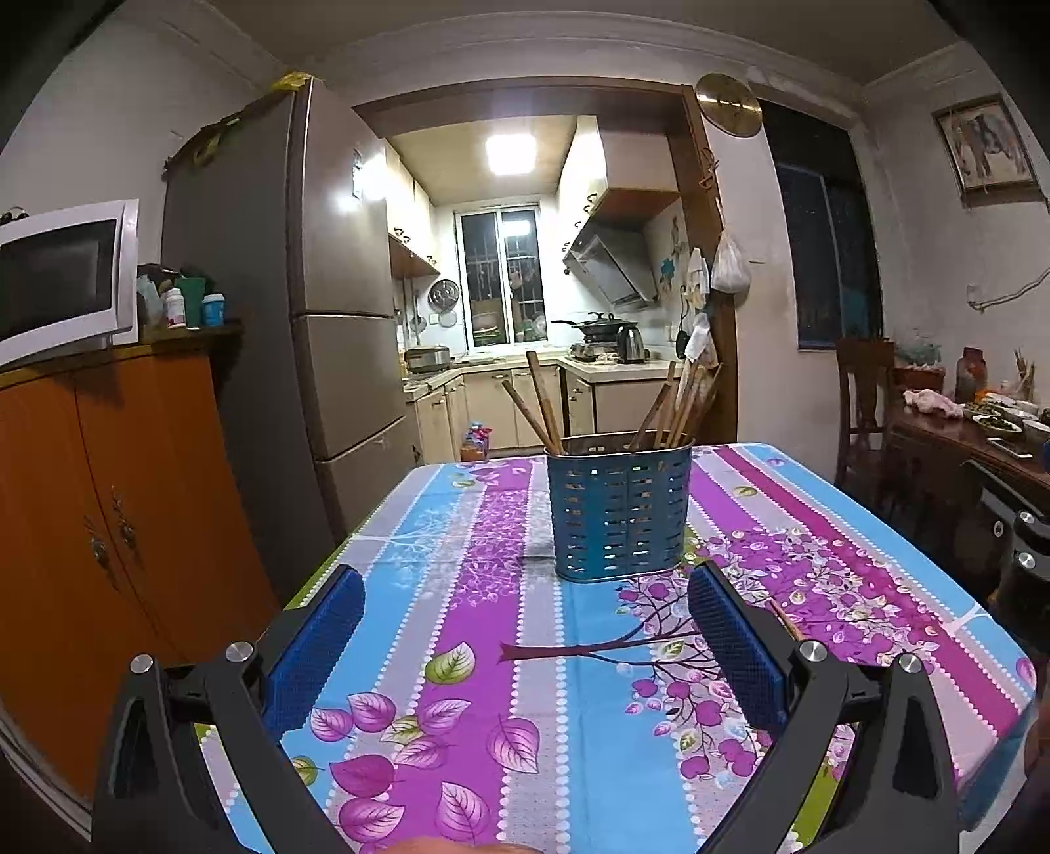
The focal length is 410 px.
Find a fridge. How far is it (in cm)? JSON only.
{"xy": [275, 215], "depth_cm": 73.4}
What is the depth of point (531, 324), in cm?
367.5
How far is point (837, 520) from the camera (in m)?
0.440
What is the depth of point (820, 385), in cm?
153.9
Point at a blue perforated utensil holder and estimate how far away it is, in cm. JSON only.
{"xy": [617, 505], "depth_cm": 39.3}
